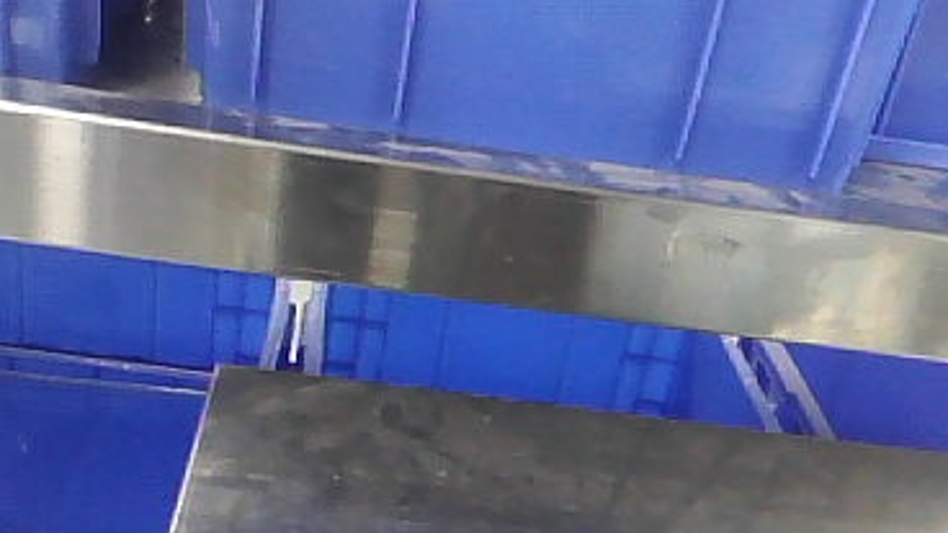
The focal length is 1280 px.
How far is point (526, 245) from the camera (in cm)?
55.0
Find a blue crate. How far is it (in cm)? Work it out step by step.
Location: (720, 37)
Edges: (191, 41), (902, 41)
Size in the image = 902 − 191 = 711 px
Actual size ≈ 31.8 cm
Distance from the camera = focal length × actual size ÷ size in the image = 1280 × 31.8 ÷ 711 = 57.2 cm
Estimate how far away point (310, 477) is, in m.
0.51
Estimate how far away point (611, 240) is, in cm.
54.9
